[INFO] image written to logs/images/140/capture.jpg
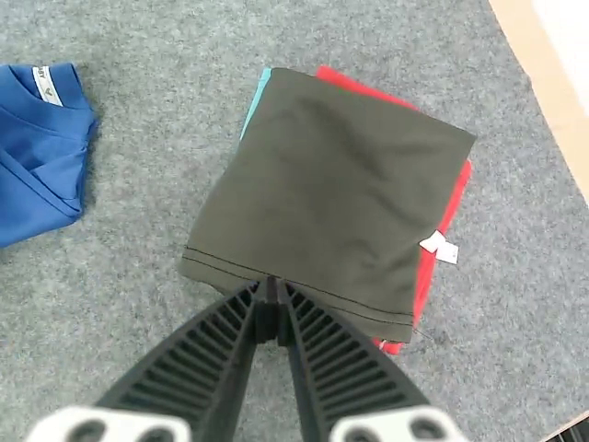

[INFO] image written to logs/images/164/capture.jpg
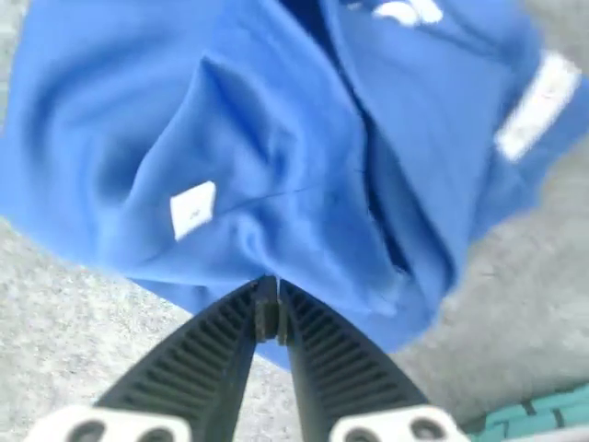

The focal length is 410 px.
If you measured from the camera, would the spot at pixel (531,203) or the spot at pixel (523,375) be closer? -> the spot at pixel (531,203)
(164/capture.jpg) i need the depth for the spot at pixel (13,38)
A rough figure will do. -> approximately 14 centimetres
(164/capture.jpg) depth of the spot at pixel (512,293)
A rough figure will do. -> approximately 19 centimetres
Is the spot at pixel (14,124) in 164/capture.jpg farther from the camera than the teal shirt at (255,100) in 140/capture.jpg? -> no
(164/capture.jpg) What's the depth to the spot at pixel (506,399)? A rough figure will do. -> approximately 21 centimetres
